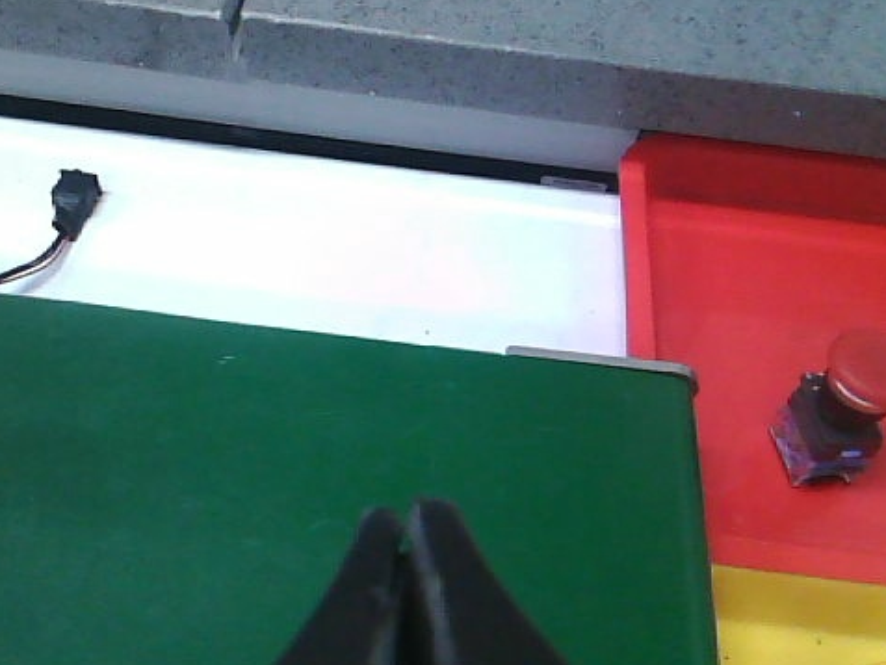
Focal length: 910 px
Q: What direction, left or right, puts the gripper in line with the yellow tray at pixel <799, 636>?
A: Right.
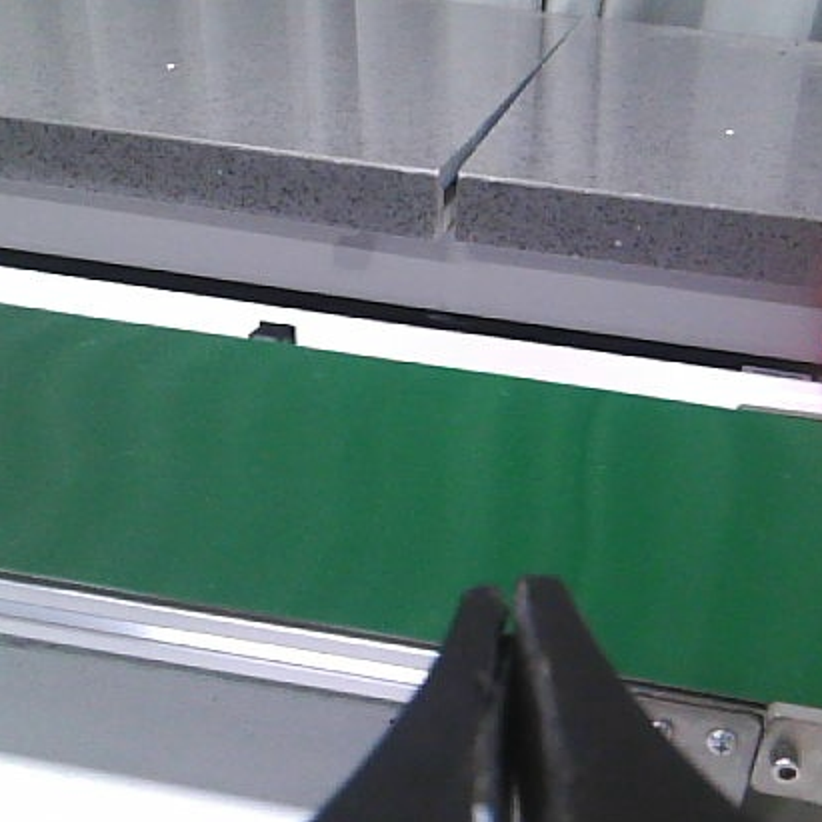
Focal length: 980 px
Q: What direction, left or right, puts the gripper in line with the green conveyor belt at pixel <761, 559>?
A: Right.
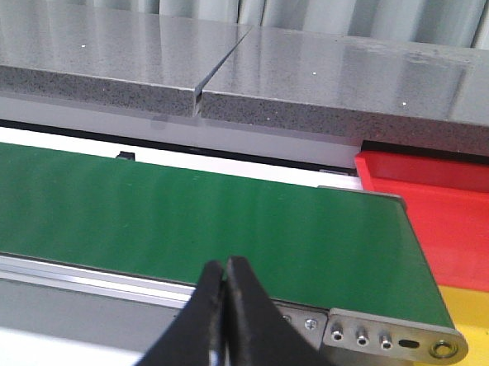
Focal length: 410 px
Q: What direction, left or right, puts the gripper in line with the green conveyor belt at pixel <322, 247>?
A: Right.
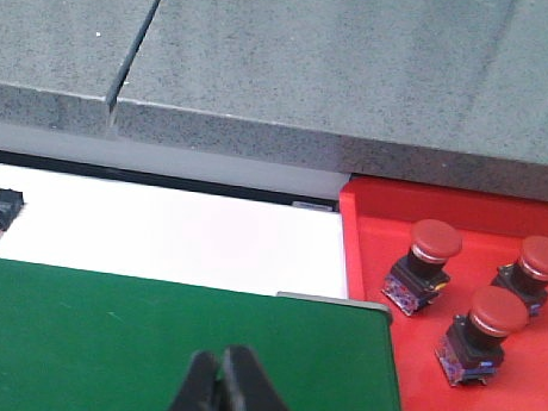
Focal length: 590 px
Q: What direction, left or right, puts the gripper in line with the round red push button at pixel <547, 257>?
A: Right.
